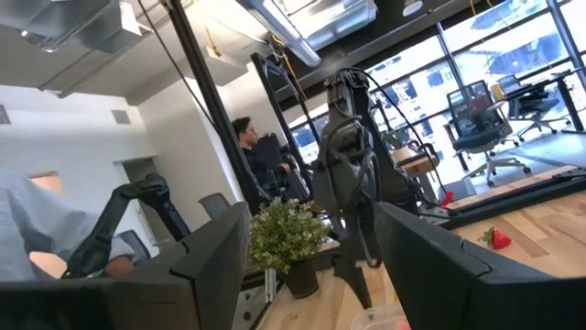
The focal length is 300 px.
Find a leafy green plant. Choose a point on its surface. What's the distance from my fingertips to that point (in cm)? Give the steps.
Where the fingertips would meet: pixel (319, 214), depth ≈ 10.9 cm
Leafy green plant: pixel (287, 232), depth ≈ 62.8 cm
Forward = object depth - fingertip depth = 62.8 - 10.9 = 51.9 cm
Right of the fingertips ≈ -1.7 cm
Down from the fingertips ≈ 12.6 cm
Distance = √(forward² + right² + down²) = √(51.9² + (-1.7)² + 12.6²) = 53.4 cm
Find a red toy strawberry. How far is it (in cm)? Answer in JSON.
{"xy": [495, 237], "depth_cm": 53.1}
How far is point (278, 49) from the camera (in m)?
3.964
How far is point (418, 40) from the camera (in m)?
4.145
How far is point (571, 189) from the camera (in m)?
0.622
